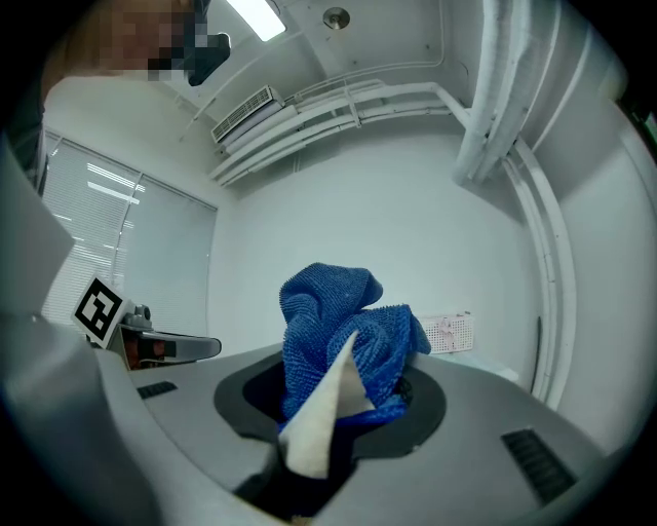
The distance from the camera to the spot at pixel (392,172) is 4ft.
Between the spot at pixel (392,172) and the cloth located at (344,334), the distance is 5ft.
Seen from the camera, the spot at pixel (214,313) lies at a depth of 5ft.
The Euclidean distance from the spot at pixel (380,151) to the spot at pixel (214,313) measures 9ft.
The spot at pixel (235,135) has a depth from the camera of 4ft.
Along the camera's viewing axis, the spot at pixel (358,148) is 5ft out.
